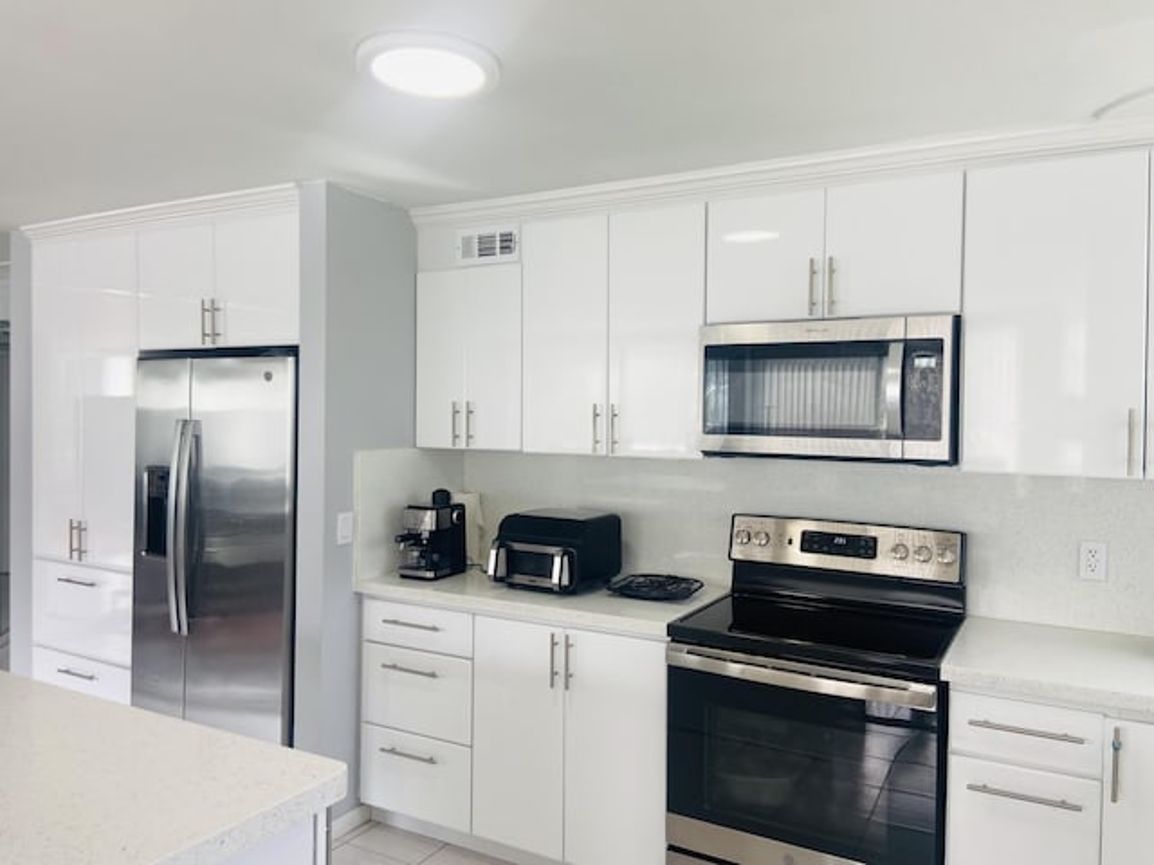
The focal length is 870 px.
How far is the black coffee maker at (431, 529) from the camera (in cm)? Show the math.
Endpoints: (435, 489), (435, 580)
Actual size ≈ 32.9 cm
Size in the image = 580 - 489 = 91 px
Distance = focal length · actual size / size in the image = 870 · 32.9 / 91 = 314.5 cm
